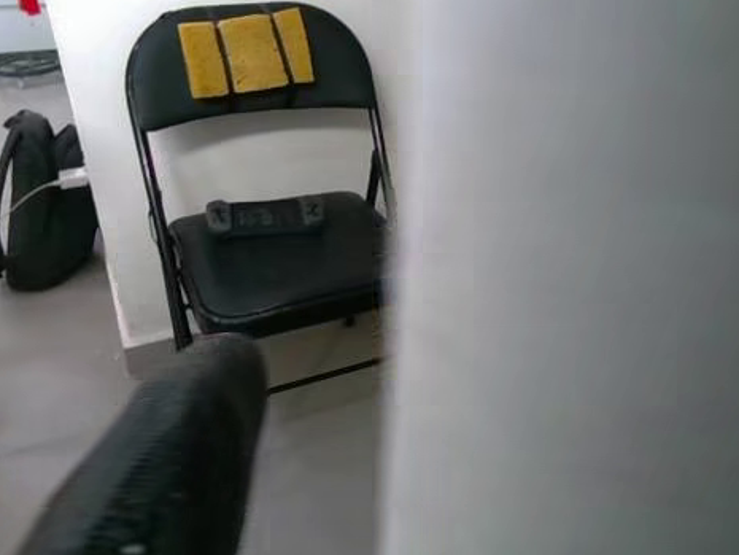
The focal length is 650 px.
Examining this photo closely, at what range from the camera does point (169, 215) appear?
1.140 metres

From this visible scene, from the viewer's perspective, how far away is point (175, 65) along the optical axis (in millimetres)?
978

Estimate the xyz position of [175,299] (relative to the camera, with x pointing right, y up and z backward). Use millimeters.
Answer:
(-299, -35, -1003)

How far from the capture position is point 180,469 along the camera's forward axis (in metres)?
0.066

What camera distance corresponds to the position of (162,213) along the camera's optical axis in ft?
3.274

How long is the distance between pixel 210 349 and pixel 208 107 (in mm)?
970

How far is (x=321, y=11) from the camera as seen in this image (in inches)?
40.82

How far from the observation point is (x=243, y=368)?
98mm

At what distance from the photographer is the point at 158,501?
6.2 centimetres

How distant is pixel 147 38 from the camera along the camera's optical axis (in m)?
0.973

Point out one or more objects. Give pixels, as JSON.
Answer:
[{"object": "backpack", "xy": [32, 223]}, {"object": "leg", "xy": [628, 294]}]

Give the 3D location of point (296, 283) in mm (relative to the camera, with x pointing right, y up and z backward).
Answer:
(-104, -10, -930)
